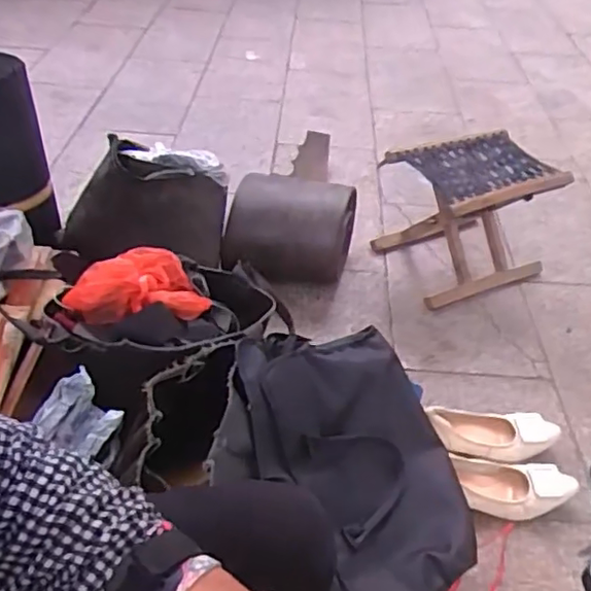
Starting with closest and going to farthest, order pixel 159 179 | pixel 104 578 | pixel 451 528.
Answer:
pixel 104 578
pixel 451 528
pixel 159 179

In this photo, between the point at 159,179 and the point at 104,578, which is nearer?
the point at 104,578

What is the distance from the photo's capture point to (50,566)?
35.0 cm

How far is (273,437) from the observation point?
2.678ft

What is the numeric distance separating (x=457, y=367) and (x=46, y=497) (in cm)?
90.3

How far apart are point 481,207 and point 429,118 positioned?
0.970 metres

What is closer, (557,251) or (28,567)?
(28,567)

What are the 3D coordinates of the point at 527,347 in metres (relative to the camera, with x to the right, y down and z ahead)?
(0.436, 0.098, 1.183)

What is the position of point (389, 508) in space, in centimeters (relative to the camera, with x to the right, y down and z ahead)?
(12.4, 27.9, 82.6)

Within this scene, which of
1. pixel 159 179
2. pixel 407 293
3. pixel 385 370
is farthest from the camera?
pixel 407 293

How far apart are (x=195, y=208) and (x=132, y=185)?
12.3 centimetres

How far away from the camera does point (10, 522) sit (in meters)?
0.353

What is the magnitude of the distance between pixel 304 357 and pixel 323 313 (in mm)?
422

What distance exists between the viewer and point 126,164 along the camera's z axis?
1126mm

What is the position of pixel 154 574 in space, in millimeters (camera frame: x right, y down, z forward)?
(-75, 149, 337)

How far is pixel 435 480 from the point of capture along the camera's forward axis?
2.768 feet

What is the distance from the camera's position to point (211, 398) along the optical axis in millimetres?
1097

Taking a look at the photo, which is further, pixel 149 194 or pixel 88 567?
pixel 149 194

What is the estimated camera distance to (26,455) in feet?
1.215

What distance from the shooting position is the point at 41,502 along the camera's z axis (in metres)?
0.359

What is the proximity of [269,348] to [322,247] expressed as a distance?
43.8 cm

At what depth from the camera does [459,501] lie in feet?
2.697

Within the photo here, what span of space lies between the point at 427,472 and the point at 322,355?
0.212 m
